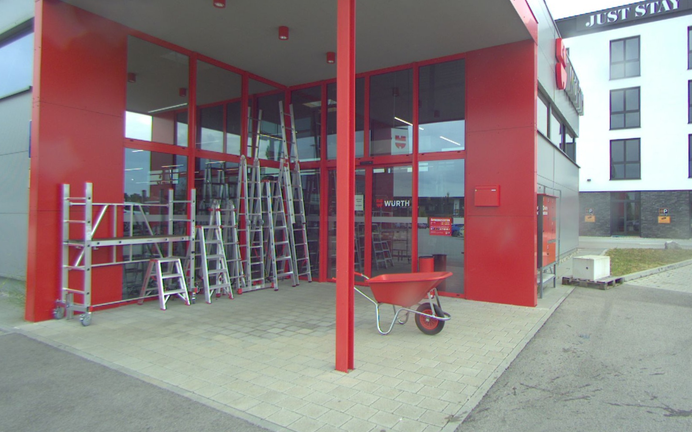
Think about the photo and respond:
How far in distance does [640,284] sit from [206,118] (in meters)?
11.7

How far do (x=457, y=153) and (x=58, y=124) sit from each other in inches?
230

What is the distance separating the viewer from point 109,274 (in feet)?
21.1

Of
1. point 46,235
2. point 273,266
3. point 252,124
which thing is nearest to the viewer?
point 46,235

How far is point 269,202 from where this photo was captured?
8352 millimetres

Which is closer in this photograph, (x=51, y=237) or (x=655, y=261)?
(x=51, y=237)

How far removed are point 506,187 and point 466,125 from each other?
120 centimetres

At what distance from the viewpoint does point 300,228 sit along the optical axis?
29.2 feet

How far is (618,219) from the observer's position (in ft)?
91.1

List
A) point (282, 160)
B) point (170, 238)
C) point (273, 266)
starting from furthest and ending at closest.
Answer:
point (282, 160) → point (273, 266) → point (170, 238)

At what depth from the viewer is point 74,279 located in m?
6.01

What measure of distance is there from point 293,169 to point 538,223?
470 centimetres

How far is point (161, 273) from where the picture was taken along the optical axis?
6543 mm

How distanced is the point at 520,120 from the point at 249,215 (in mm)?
5083

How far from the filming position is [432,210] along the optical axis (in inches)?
293

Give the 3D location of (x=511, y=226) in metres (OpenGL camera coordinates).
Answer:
(2.60, -0.16, -6.74)

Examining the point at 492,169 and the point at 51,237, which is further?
the point at 492,169

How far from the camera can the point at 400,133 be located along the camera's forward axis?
179 feet

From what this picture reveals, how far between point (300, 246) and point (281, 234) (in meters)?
0.61

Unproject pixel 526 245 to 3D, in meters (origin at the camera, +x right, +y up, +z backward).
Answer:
(2.79, -0.43, -6.62)

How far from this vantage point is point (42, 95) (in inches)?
221

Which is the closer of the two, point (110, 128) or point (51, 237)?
point (51, 237)

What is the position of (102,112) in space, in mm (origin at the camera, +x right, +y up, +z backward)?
(-3450, 1417, -6265)
